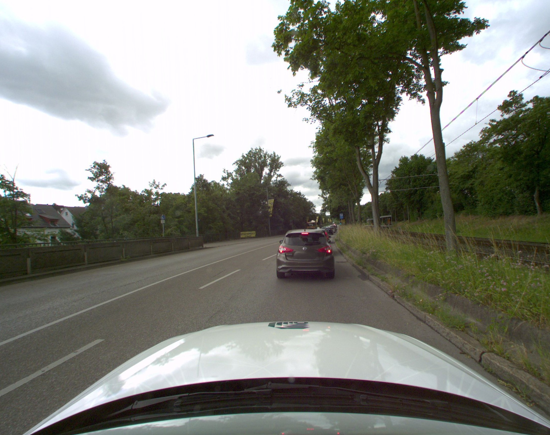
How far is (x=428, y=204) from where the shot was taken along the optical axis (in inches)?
1629

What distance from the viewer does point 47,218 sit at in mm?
46654

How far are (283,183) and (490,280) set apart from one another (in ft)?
206

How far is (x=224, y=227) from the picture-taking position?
39023 mm

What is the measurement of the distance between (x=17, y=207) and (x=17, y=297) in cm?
1346

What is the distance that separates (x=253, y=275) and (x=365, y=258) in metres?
4.38

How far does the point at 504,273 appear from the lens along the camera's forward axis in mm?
3431

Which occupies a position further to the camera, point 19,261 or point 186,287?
point 19,261

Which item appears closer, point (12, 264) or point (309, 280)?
point (309, 280)

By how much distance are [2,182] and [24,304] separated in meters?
14.6

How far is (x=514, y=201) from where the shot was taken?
20.6m

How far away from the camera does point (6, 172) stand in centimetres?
1544

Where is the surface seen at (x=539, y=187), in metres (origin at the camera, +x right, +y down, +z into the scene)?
(20.22, -2.22, 17.98)

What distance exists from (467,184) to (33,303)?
3656cm

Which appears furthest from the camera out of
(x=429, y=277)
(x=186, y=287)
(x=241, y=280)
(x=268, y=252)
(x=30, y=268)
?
(x=268, y=252)

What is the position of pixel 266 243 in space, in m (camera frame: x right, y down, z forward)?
(-0.81, 2.71, 25.21)

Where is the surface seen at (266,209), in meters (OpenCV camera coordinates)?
(-1.61, -1.45, 46.38)

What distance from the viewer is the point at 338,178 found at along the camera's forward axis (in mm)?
24740

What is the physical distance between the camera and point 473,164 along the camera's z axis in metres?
27.9

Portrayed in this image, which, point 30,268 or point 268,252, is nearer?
point 30,268

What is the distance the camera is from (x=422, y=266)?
198 inches

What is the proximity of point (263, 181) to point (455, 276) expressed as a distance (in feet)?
176

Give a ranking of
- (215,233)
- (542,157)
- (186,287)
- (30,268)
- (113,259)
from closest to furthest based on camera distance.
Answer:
(186,287) < (30,268) < (113,259) < (542,157) < (215,233)
